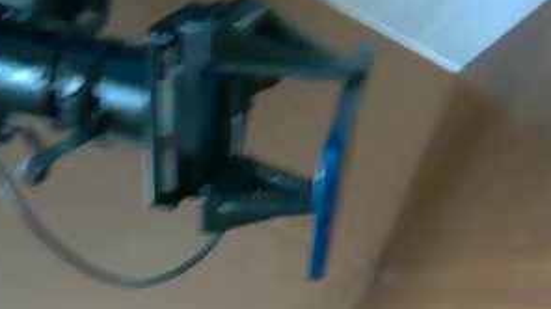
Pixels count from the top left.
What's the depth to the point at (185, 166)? 33.6cm
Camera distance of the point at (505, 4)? 90.6cm
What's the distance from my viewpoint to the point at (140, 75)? 32.2cm
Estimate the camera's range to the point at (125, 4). 102.1cm
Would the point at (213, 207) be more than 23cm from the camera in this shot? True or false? true
